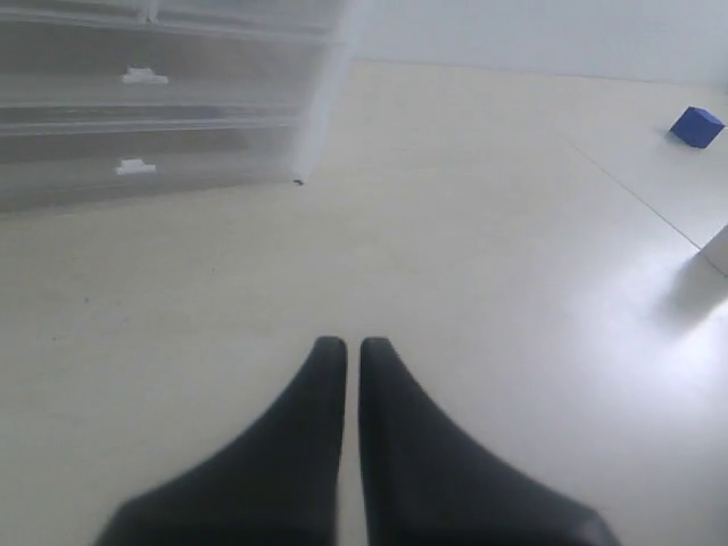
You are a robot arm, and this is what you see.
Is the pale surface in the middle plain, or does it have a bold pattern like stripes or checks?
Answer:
Mostly plain, with a few small specks
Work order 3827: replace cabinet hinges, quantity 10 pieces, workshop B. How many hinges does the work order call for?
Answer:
The work order calls for 10 pieces.
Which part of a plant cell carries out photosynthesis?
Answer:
The chloroplast
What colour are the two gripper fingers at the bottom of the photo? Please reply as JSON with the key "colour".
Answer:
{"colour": "black"}
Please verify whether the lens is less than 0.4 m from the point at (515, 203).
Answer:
nope
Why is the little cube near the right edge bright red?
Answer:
It's blue, not red.
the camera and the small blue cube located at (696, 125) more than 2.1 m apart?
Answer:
nope
